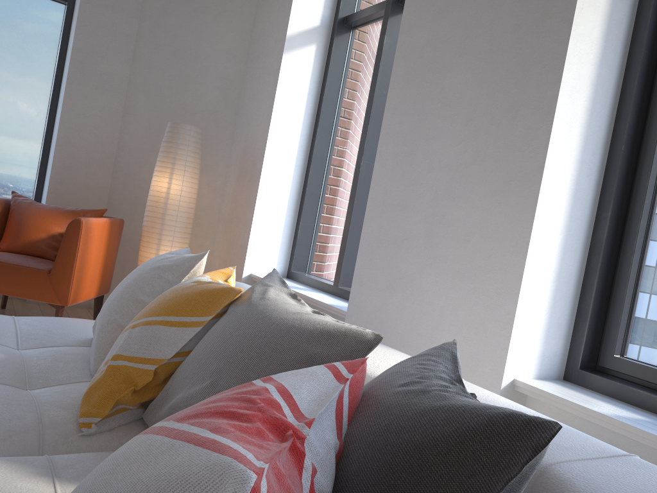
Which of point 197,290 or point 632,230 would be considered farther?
point 632,230

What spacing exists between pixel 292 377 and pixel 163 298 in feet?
2.81

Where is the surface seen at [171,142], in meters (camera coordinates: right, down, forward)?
(-1.11, -0.73, 4.02)

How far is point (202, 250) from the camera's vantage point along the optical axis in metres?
4.49

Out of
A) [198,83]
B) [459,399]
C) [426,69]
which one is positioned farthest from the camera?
[198,83]

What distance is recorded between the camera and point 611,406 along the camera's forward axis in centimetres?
186

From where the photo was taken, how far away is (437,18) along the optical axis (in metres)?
2.55

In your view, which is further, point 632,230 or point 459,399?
point 632,230

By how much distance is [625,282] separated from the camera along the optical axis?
2.09 meters

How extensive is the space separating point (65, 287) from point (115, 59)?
212 centimetres

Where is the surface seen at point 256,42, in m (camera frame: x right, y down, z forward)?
(-0.55, -1.55, 4.32)

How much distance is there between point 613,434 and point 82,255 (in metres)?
2.96

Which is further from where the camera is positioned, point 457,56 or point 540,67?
point 457,56

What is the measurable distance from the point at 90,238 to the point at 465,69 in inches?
96.2

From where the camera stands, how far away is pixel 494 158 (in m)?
2.16

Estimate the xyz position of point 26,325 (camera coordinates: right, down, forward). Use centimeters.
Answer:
(-116, 30, 218)

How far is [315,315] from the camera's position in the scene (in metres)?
1.24

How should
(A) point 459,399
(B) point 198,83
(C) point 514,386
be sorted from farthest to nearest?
(B) point 198,83 > (C) point 514,386 > (A) point 459,399

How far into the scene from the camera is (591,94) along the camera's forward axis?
2.05 m

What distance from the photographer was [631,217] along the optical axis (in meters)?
2.11

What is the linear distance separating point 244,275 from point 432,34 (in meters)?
2.07

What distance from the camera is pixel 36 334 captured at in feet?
6.86

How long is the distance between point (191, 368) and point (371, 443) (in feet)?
2.26
